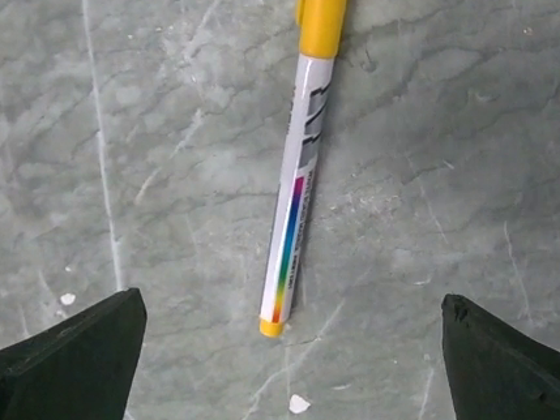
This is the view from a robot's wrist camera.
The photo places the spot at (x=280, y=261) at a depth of 0.19 meters.
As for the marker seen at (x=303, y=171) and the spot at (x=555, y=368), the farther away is the marker seen at (x=303, y=171).
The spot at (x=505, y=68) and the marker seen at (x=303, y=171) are 0.06 meters apart.
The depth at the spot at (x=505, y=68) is 0.15 meters.
